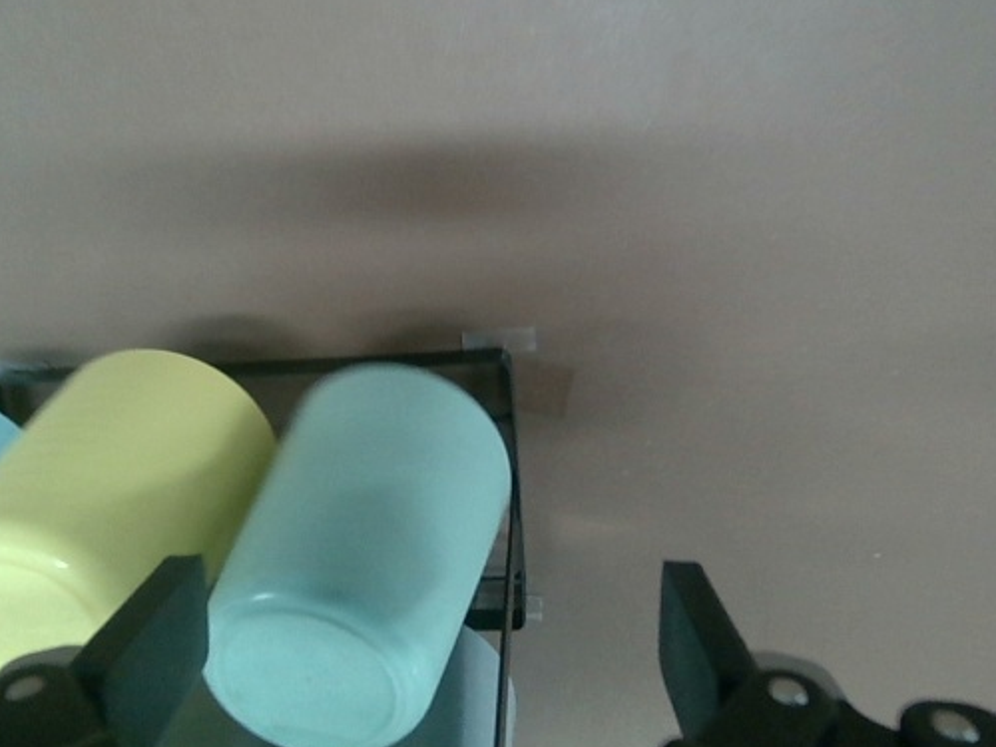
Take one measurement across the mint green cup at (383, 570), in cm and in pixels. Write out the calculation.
Actual size ≈ 5.9 cm
Edge pixels: (249, 516), (468, 605)
Apparent size = √((468 − 249)² + (605 − 516)²) = 236 px
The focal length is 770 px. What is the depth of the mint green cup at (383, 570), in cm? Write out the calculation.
Distance = focal length × actual size / apparent size = 770 × 5.9 / 236 = 19.2 cm
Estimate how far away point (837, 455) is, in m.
0.329
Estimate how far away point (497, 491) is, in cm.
22.6
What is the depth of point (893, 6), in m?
0.279
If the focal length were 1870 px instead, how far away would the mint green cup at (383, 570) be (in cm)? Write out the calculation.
Distance = focal length × actual size / apparent size = 1870 × 5.9 / 236 = 46.8 cm
